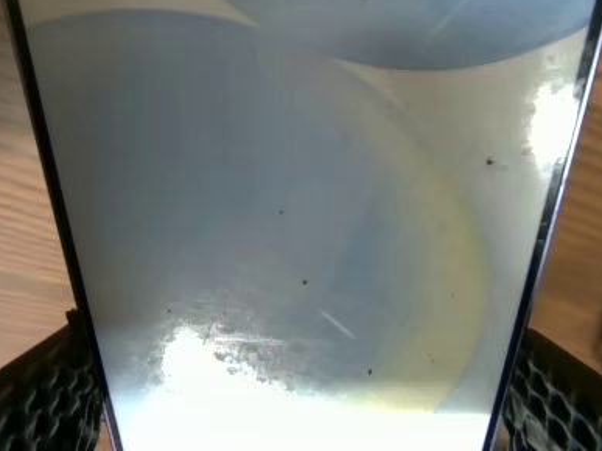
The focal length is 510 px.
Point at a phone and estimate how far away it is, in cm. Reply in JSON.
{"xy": [307, 55], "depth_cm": 6.4}
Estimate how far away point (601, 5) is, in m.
0.061
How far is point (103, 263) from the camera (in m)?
0.078
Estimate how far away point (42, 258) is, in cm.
17.4
